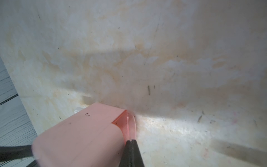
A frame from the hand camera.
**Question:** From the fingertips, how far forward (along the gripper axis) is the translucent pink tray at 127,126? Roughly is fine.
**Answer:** Around 0.02 m forward.

